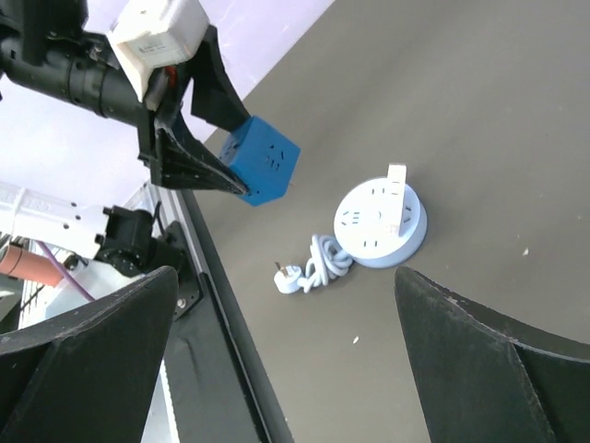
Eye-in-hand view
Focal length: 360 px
**Question:** In top-left-origin pixel coordinates, is the y of the white plug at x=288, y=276 minus the y of the blue plug block at x=261, y=156 negative or positive?
**Answer:** positive

**Question:** Which way in the image would the blue plug block at x=261, y=156 need to slide to cover the round power strip, right or left?
**Answer:** right

**Question:** From the camera's view, a person staring at the round power strip hears 'look at the blue plug block at x=261, y=156'. Which way do they turn, left or right?
**Answer:** left

